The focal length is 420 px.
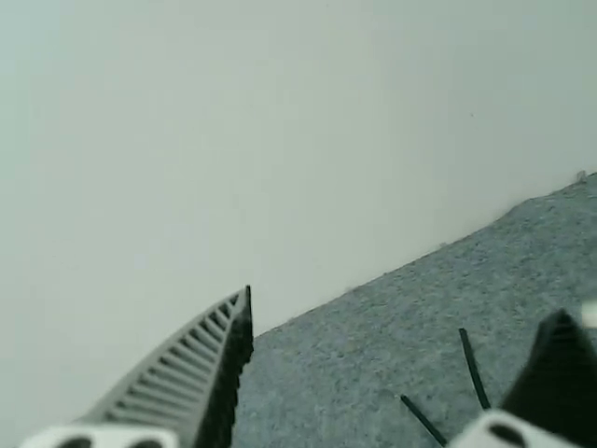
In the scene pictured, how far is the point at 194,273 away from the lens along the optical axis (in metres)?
0.467

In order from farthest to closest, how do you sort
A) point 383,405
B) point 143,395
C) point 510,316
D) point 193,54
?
point 193,54 → point 510,316 → point 383,405 → point 143,395

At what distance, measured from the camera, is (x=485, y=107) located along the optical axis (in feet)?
1.576

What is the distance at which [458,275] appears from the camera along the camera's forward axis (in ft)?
1.479

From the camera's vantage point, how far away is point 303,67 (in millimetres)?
435

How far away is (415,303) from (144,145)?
12.56 inches

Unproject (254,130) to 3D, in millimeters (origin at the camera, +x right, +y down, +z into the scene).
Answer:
(-44, -99, 441)

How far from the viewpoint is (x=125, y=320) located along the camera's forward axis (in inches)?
18.34

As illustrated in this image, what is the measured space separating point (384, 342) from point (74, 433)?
35.0 centimetres

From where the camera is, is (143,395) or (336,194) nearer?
(143,395)

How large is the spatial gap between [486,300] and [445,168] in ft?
0.542

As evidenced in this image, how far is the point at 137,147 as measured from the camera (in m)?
0.425

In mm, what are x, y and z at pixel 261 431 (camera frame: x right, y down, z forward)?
(-28, 167, 341)

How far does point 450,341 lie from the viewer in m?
0.364

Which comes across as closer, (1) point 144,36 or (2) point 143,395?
(2) point 143,395

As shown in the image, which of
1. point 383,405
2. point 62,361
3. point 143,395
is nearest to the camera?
point 143,395

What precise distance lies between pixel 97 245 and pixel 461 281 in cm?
38.1

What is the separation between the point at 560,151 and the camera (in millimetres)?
511

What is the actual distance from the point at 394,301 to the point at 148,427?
398 mm

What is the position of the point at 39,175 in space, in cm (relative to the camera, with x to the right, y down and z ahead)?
(-25.1, -4.9, 41.5)

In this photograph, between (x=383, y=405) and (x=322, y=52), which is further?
(x=322, y=52)

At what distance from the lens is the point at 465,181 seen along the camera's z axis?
1.637ft

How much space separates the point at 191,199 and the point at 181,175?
0.027m
